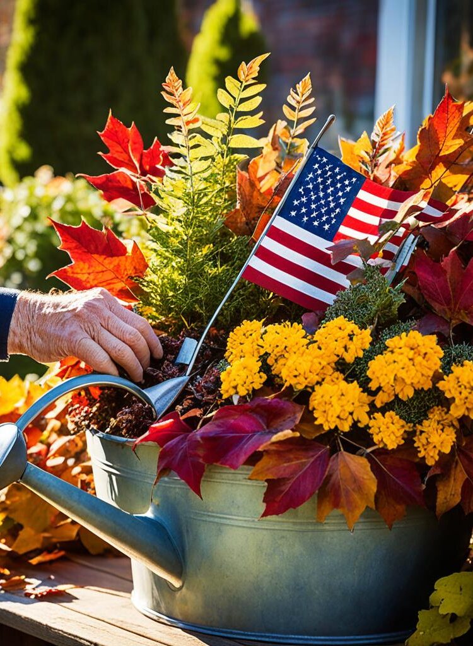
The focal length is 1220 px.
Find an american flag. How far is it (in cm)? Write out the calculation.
Position in the image: (322, 226)
Opposite edges: (258, 284), (380, 185)
Size in pixels = √((380 − 258)² + (284 − 185)²) = 157 px
Real size ≈ 18.1 cm
Depth = focal length × real size / size in pixels = 1220 × 18.1 / 157 = 140.6 cm
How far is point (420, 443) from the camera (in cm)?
122.7
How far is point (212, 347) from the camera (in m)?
1.44
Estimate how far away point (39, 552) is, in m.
1.60
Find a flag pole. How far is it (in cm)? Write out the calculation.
Position in the image: (259, 240)
Opposite edges: (185, 372), (333, 114)
Size in pixels = √((333 − 185)² + (372 − 114)²) = 297 px
Real size ≈ 32.8 cm
Depth = focal length × real size / size in pixels = 1220 × 32.8 / 297 = 134.7 cm
